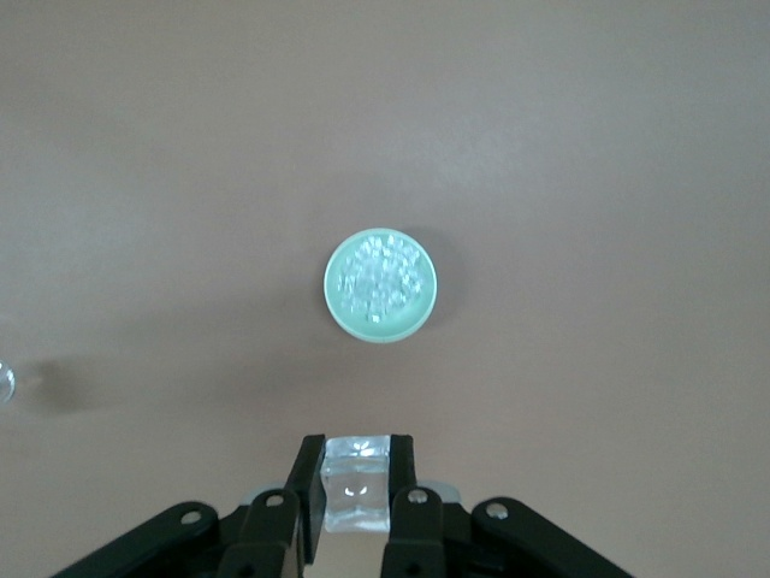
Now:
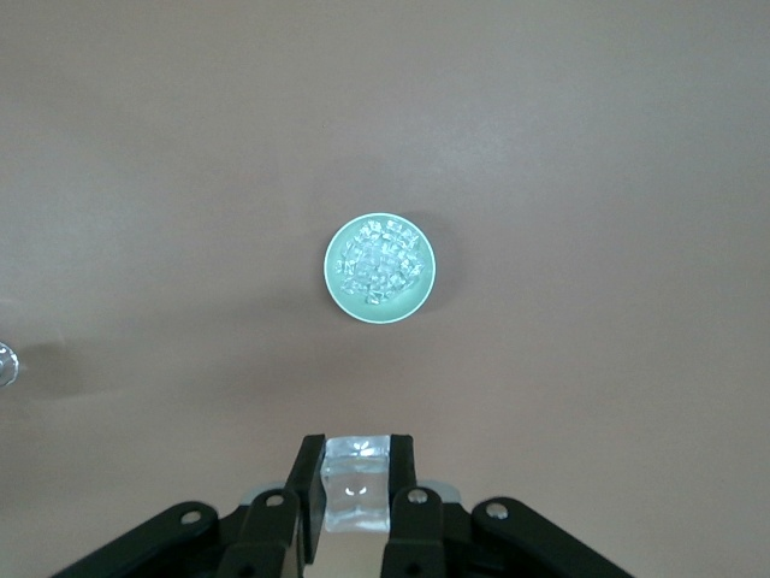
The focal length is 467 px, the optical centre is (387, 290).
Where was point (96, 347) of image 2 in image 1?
[94, 363]
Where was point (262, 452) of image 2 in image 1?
[262, 468]
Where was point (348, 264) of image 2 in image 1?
[348, 280]
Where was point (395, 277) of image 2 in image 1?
[396, 294]
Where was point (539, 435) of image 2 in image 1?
[541, 451]
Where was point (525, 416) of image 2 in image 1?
[527, 432]
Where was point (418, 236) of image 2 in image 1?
[419, 252]
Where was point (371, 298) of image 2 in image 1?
[371, 315]
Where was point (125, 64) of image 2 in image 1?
[123, 79]
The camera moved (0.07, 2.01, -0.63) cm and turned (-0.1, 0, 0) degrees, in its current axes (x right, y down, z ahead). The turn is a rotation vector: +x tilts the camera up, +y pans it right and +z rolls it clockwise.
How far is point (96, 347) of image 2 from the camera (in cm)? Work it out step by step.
In image 1: (94, 363)
Lens distortion: small
Without the rotation = (94, 363) rotated by (0.1, 0, 0) degrees = (94, 362)
Parallax in y = 362 − 347 = 15 px
Pixels from centre = 362 − 290 = 72 px
Depth = (focal length × move down − pixels from centre × move ahead) / parallax = (467 × 2.01 − 72 × (-0.63)) / 15 = (938.67 − (-45.36)) / 15 = 984.03 / 15 = 65.6 cm
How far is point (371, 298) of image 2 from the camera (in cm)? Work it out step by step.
In image 1: (371, 315)
Lens distortion: small
Without the rotation = (371, 315) rotated by (0.1, 0, 0) degrees = (371, 314)
Parallax in y = 314 − 298 = 16 px
Pixels from centre = 314 − 290 = 24 px
Depth = (focal length × move down − pixels from centre × move ahead) / parallax = (467 × 2.01 − 24 × (-0.63)) / 16 = (938.67 − (-15.12)) / 16 = 953.79 / 16 = 59.6 cm
